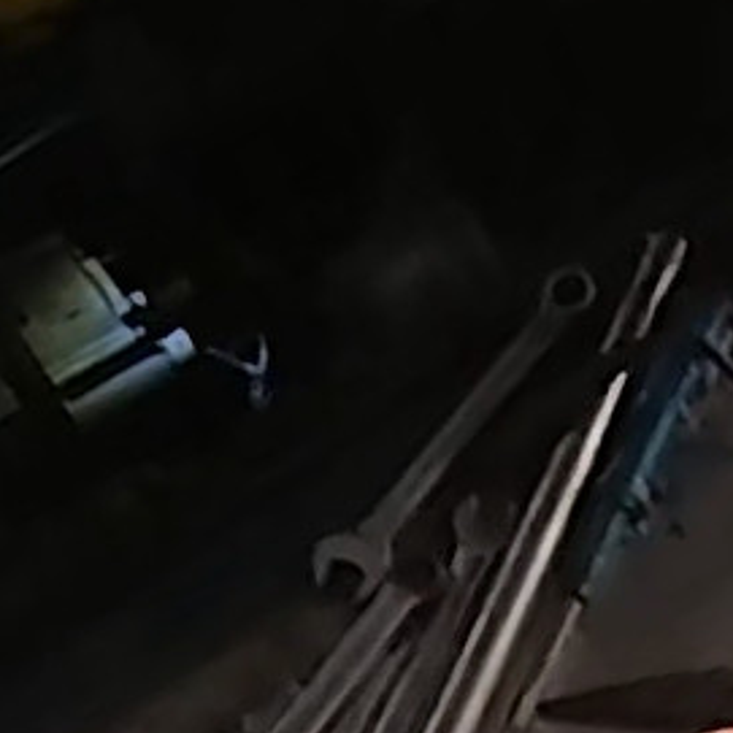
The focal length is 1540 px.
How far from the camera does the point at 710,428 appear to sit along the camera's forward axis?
60.7cm

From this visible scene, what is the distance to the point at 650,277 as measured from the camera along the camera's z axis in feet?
2.028

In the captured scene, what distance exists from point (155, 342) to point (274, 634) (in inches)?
14.57

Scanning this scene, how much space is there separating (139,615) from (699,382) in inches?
9.13

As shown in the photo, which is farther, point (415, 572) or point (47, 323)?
point (47, 323)

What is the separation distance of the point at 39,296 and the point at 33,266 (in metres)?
0.018

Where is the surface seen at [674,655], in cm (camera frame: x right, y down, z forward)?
(11.2, 10.5, 56.1)

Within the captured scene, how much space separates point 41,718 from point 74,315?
0.375 meters

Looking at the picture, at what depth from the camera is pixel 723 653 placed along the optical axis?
0.557 m

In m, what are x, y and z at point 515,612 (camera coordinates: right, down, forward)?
(0.053, 0.088, 0.553)

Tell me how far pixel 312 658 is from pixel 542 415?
0.427ft

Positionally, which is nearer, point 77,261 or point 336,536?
point 336,536

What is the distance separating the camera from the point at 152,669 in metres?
0.570

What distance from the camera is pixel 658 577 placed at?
22.70 inches

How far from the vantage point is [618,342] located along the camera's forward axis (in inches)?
24.00

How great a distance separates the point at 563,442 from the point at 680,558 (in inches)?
2.44

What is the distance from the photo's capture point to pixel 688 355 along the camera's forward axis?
59.8cm

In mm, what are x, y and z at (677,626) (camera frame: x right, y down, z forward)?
(114, 95, 567)

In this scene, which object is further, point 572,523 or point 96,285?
point 96,285

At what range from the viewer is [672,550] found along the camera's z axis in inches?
22.80

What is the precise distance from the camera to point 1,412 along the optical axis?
86.9cm
